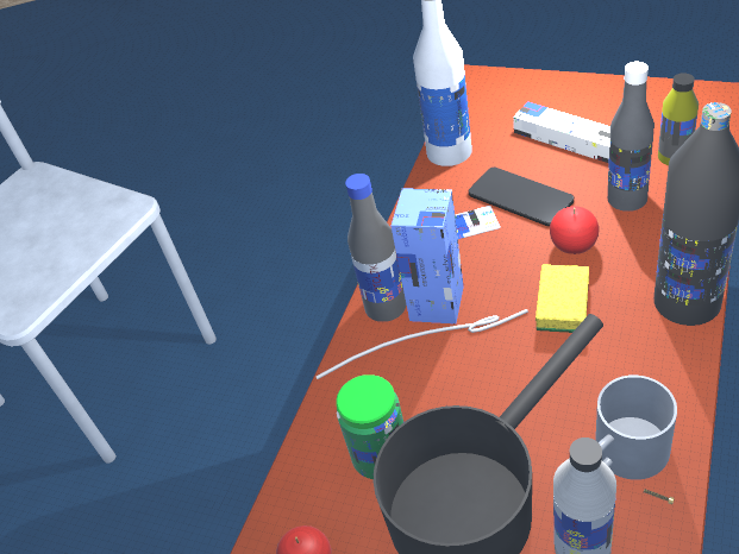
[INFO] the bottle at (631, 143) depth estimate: 4ft
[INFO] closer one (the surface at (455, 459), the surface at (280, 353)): The surface at (455, 459)
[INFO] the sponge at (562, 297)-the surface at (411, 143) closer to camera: The sponge at (562, 297)
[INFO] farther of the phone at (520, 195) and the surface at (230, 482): The surface at (230, 482)
